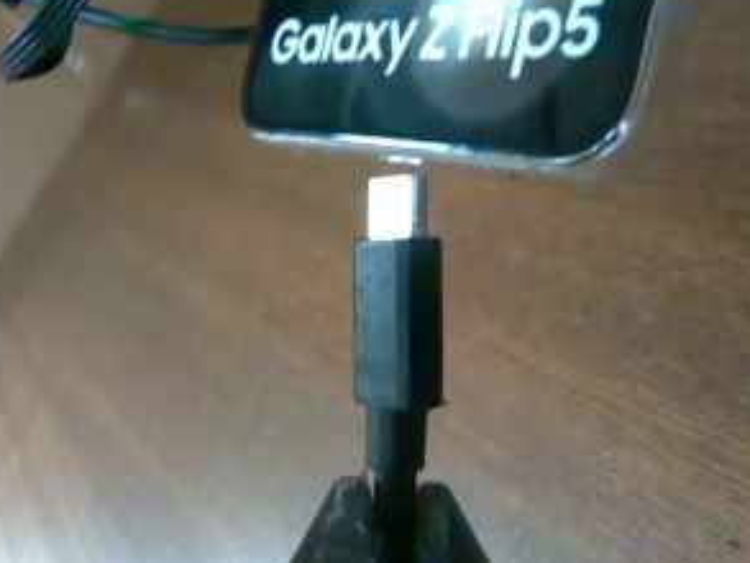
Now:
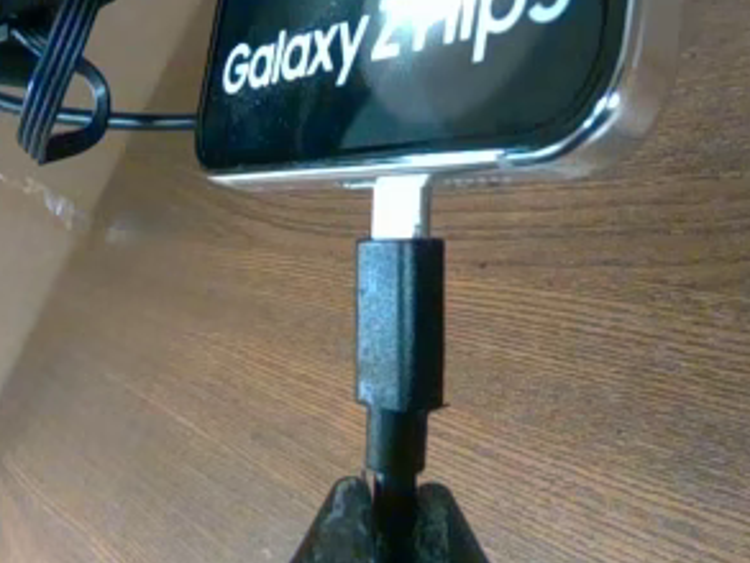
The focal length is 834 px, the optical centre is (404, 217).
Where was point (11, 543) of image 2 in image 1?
[11, 389]
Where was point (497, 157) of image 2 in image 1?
moved
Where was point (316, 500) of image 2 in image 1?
[327, 382]
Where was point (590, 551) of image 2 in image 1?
[605, 460]
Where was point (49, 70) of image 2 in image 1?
moved
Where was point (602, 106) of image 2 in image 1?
moved
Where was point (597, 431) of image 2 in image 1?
[626, 347]
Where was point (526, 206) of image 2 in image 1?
hidden
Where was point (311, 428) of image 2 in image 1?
[327, 313]
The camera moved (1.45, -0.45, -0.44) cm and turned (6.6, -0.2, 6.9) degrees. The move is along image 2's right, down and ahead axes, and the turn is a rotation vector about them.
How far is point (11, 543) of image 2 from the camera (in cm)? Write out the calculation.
In image 1: (11, 389)
Lens distortion: small
Corrected for the turn = (11, 389) rotated by (-6.6, 0.2, -6.9) degrees = (31, 540)
Disparity in x = 31 − 11 = 20 px
Pixels from centre = 31 − 404 = -373 px
Depth = (focal length × move right − pixels from centre × move ahead) ÷ disparity = (834 × 1.45 − (-373) × (-0.44)) ÷ 20 = (1209.3 − 164.12) ÷ 20 = 1045.18 ÷ 20 = 52.3 cm
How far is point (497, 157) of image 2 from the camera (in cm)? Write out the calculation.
In image 1: it moved, so can't triangulate
Depth by eye ≈ 7.3 cm
